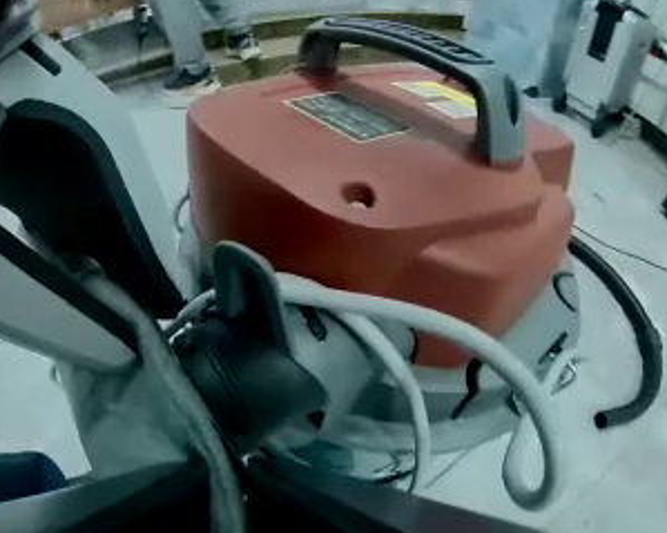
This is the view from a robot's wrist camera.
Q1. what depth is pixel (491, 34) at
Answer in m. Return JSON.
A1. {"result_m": 1.654}

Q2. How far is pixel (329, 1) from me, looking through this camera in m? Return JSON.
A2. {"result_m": 1.932}

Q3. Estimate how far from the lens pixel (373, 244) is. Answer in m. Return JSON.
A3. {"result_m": 0.117}

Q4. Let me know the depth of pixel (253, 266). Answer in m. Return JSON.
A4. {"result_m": 0.098}

